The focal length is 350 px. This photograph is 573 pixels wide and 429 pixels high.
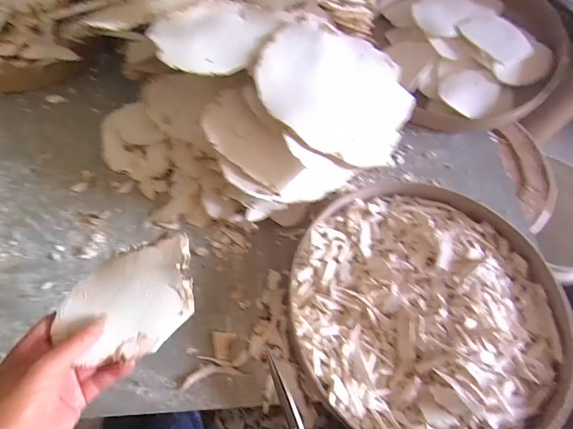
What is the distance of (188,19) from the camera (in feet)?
1.35

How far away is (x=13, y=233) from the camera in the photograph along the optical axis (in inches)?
16.82

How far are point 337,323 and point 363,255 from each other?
0.09m

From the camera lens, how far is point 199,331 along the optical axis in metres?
0.39

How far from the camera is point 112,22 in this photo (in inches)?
16.54

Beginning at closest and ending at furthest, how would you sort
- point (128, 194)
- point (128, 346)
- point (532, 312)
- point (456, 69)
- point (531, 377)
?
point (128, 346)
point (531, 377)
point (532, 312)
point (128, 194)
point (456, 69)

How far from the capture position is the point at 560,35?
0.54 metres

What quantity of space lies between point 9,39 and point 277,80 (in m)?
0.43

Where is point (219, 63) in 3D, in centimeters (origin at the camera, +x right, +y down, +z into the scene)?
(-7.4, -16.7, 38.5)

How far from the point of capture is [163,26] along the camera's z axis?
39.6cm

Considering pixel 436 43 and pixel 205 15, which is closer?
pixel 205 15

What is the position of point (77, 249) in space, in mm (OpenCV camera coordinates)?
(-255, 42, 425)

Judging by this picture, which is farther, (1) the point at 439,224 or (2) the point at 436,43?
(2) the point at 436,43

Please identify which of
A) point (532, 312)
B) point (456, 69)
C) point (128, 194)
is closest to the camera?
point (532, 312)

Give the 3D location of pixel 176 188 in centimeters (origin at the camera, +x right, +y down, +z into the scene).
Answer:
(-14.7, -3.5, 46.8)

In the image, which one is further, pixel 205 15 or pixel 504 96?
pixel 504 96

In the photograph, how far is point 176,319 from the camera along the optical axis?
0.32 metres

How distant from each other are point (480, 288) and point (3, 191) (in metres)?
0.59

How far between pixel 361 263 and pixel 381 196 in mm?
103

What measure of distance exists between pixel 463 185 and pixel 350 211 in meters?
0.18

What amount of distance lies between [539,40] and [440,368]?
54.8 centimetres

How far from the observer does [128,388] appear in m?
0.36

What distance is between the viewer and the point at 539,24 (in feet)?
1.83
